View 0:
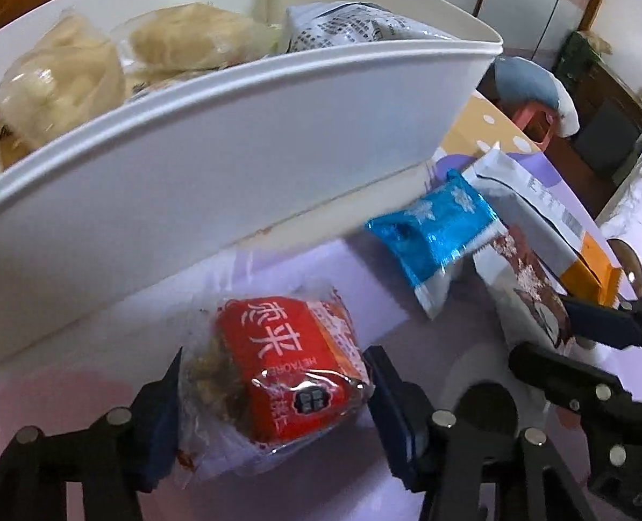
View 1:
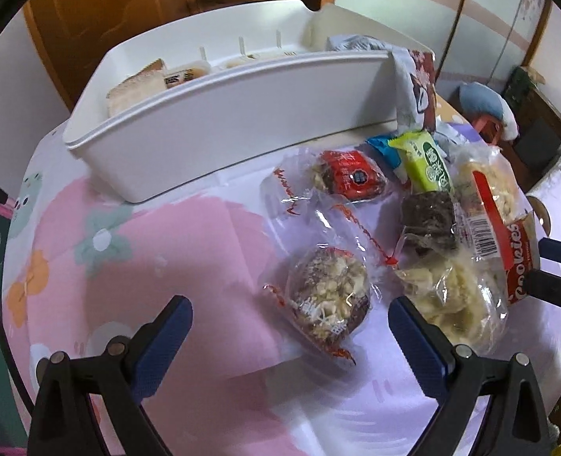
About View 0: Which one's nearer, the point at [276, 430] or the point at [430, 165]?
the point at [276, 430]
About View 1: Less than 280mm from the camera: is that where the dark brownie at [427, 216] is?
yes
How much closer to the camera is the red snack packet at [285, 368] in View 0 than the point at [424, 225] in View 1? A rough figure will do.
54mm
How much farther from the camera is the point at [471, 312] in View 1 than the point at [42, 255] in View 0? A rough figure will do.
32mm
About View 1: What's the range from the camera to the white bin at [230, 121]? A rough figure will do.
148mm
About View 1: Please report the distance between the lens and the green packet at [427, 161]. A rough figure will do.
156mm
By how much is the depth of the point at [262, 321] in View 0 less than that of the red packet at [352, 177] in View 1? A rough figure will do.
56mm
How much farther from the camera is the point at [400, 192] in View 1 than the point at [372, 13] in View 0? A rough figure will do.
60mm
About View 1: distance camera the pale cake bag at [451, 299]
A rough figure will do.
110mm
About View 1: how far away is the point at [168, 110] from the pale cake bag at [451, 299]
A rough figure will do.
196mm
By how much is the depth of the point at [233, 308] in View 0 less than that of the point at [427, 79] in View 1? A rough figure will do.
49mm
